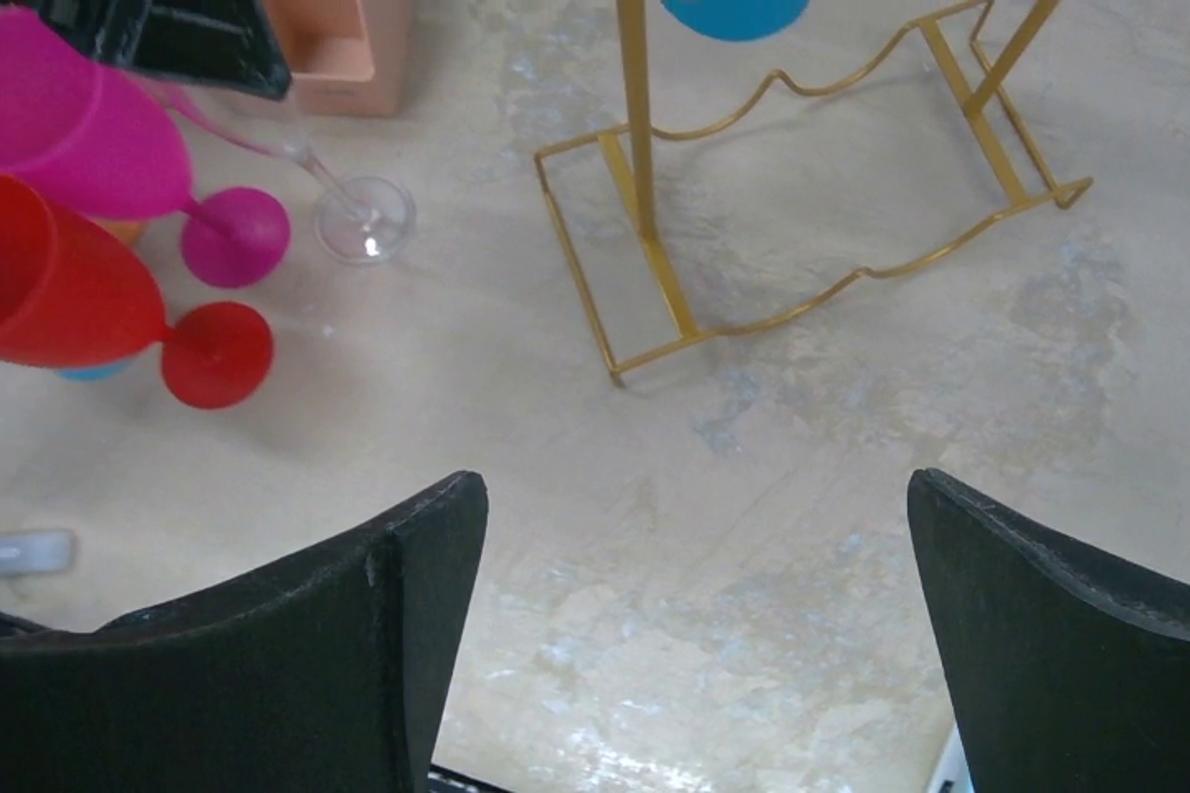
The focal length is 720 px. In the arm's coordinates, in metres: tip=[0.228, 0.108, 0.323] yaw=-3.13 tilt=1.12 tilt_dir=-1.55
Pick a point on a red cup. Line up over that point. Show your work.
Red cup: at (75, 293)
Spot straight below the gripper: (705, 542)
Gap right in the picture ≈ -0.290 m
Gap up in the picture ≈ 0.104 m
Picture right, in the arm's axes = (cos(yaw), sin(yaw)) = (cos(-3.13), sin(-3.13)) = (-1.000, -0.012)
Picture up, in the arm's axes = (-sin(yaw), cos(yaw)) = (0.012, -1.000)
Move = gap right × picture right + gap up × picture up = -0.290 × (-1.000, -0.012) + 0.104 × (0.012, -1.000) = (0.291, -0.101) m
New position = tip + move = (0.228, 0.108) + (0.291, -0.101) = (0.519, 0.007) m
Distance to move = √(0.291² + (-0.101)²) = 0.308 m
Already lined up (within 0.02 m)? 0.308 ≥ 0.02, so no
